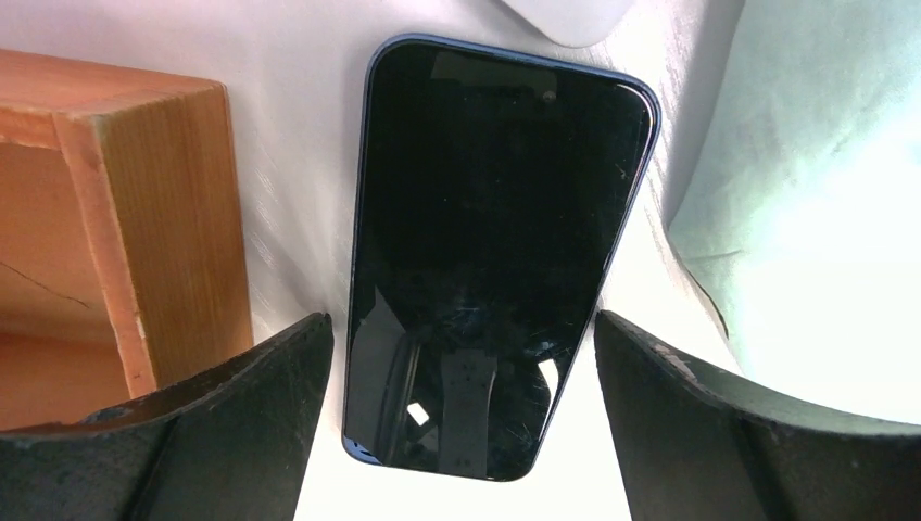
> Is the wooden tray @ (141, 217) leftward or rightward of the gripper?
left
> lateral offset of the green cloth @ (804, 195) from the gripper fingers? (Unit: m) Just the number. Use signs: + is left.
-0.077
> What distance is the phone @ (494, 261) from the robot's fingertips? (Unit: m) Just the number.
0.028
